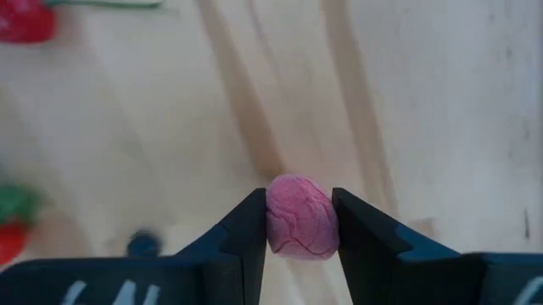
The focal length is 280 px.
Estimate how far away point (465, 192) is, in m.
0.12
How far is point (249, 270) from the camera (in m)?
0.07
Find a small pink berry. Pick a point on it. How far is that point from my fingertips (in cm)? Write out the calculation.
Where the fingertips would meet: pixel (304, 200), depth ~ 10.9 cm
Small pink berry: pixel (302, 217), depth ~ 9.0 cm
Forward = object depth - fingertip depth = 9.0 - 10.9 = -1.9 cm
Right of the fingertips ~ -0.2 cm
Down from the fingertips ~ 0.2 cm
Distance = sqrt(forward**2 + right**2 + down**2) = sqrt((-1.9)**2 + (-0.2)**2 + 0.2**2) = 1.9 cm
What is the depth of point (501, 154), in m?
0.11
